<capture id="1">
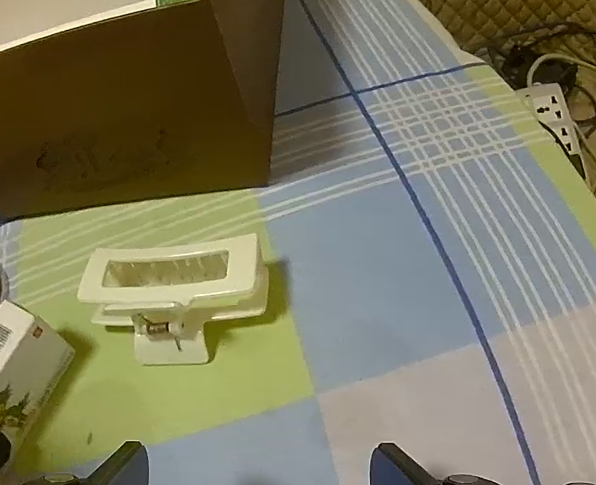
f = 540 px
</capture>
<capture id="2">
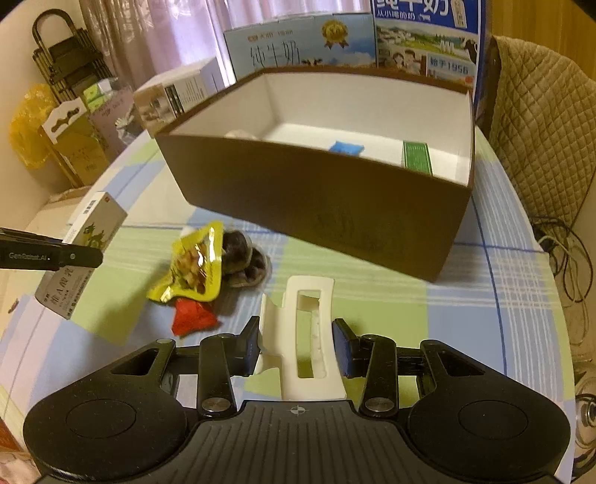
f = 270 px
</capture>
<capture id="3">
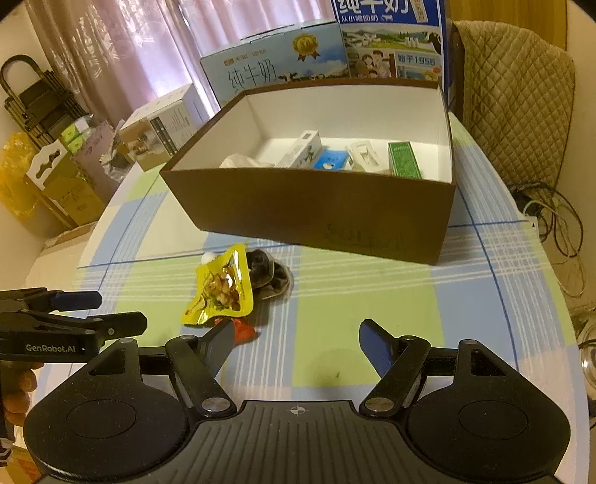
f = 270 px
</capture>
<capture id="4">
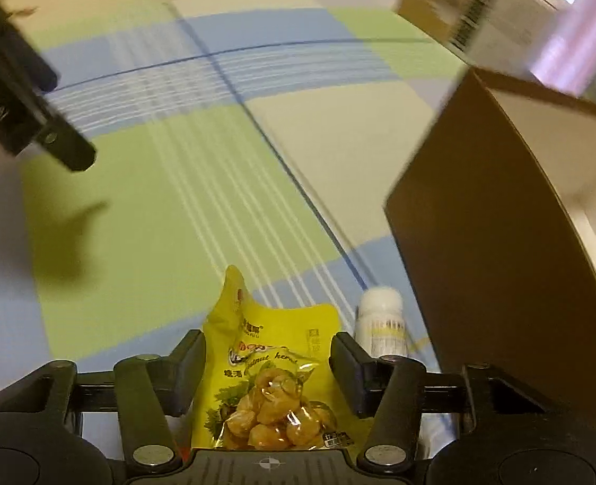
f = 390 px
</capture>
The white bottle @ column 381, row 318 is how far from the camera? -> 17.2 cm
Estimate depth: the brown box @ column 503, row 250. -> 14.9 cm
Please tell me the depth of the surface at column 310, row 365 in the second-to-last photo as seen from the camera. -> 25.3 cm
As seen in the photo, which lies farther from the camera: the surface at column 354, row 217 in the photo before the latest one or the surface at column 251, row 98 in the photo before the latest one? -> The surface at column 251, row 98 in the photo before the latest one
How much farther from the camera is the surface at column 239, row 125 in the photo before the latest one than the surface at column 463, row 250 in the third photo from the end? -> 18.9 cm
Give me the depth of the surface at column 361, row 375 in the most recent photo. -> 10.0 cm
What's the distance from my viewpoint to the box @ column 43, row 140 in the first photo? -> 25.8 cm
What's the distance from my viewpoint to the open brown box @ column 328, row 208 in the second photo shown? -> 24.0 cm
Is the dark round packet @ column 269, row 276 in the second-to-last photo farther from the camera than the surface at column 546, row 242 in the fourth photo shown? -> Yes
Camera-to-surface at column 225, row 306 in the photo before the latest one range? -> 28.6 cm
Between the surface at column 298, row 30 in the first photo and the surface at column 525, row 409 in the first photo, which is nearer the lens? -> The surface at column 525, row 409 in the first photo
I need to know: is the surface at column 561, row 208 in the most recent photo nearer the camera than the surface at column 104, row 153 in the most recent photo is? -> Yes
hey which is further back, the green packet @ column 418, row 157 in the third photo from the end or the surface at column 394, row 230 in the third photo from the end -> The green packet @ column 418, row 157 in the third photo from the end
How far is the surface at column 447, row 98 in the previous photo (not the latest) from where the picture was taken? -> 42.7 cm
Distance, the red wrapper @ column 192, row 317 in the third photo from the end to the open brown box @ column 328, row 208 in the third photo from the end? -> 15.7 cm
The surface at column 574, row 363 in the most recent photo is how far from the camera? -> 11.4 cm
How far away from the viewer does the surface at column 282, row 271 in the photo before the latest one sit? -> 31.9 cm
